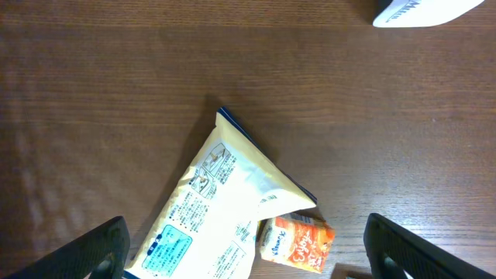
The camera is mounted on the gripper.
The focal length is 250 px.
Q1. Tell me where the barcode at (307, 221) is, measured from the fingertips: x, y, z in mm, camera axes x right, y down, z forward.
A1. [68, 59, 190]

